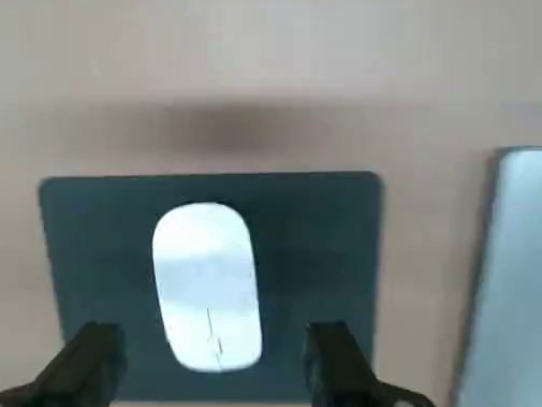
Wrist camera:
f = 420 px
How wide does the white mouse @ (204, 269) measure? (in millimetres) 55
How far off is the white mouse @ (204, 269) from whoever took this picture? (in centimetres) 22.7
